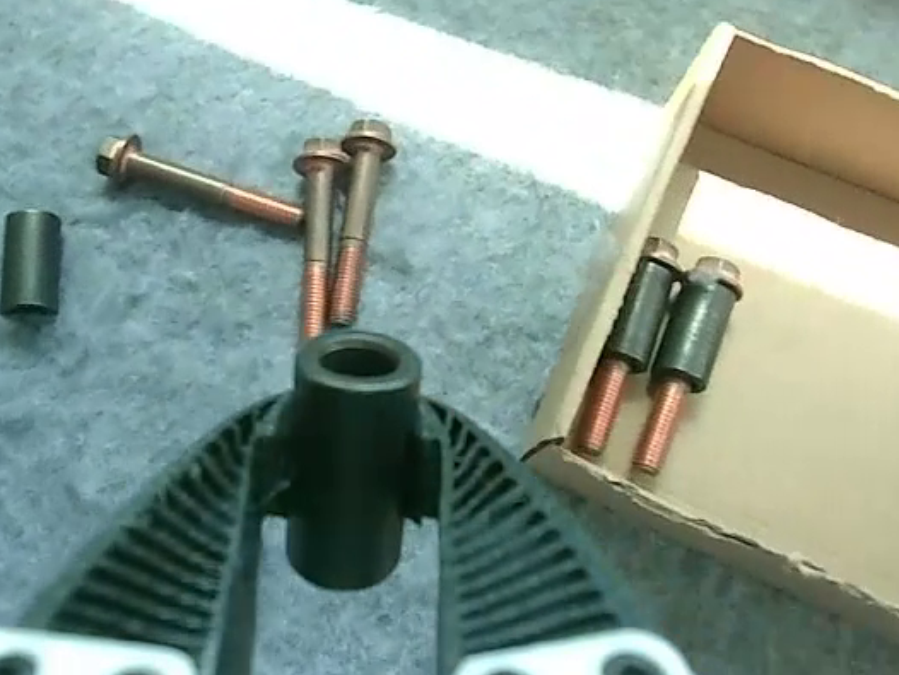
The longest visible dimension of the loose sleeve is 35 mm.
Comparing how far the cardboard box and the loose sleeve are from the camera, the nearer is the cardboard box.
The real-world distance between the cardboard box seen at (732, 547) and the loose sleeve seen at (33, 264) is approximately 222 mm.
